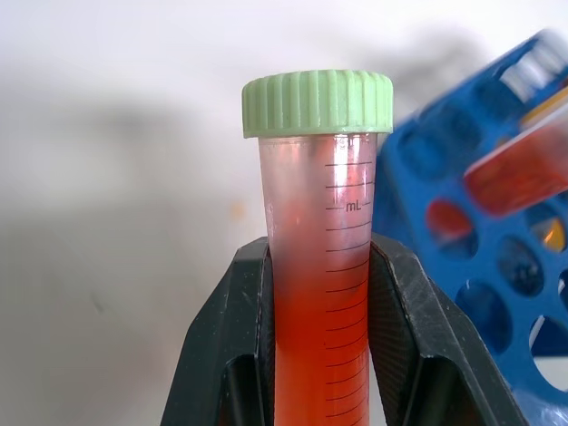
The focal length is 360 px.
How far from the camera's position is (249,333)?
62 millimetres

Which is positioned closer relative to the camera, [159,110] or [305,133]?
[305,133]

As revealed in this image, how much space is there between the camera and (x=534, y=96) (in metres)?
0.21

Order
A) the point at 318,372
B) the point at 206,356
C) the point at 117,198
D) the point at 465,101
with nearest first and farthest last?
the point at 206,356, the point at 318,372, the point at 117,198, the point at 465,101

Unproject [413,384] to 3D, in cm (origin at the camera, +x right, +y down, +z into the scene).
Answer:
(2.2, 2.9, 6.0)

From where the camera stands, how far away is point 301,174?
7.6 centimetres

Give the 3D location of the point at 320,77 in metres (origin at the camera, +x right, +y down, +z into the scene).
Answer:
(0.007, -0.026, 0.070)

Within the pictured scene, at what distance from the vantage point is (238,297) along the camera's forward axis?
0.07 metres

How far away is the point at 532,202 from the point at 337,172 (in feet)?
0.40

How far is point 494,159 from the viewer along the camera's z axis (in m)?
0.15

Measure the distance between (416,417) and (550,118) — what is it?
4.87 inches

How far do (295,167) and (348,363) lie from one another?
48 mm

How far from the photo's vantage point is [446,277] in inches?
5.43

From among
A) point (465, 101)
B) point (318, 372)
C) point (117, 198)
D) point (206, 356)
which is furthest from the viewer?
point (465, 101)

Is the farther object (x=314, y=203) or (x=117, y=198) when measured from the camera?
(x=117, y=198)

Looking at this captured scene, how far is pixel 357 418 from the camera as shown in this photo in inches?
3.52

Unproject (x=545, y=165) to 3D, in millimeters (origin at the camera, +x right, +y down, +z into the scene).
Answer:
(99, -18, 135)

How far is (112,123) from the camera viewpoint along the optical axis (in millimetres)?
150

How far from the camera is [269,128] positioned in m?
0.07

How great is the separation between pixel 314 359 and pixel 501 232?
0.390ft

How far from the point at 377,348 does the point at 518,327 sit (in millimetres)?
95

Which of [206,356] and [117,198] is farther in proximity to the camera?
[117,198]

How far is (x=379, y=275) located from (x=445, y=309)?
0.053ft
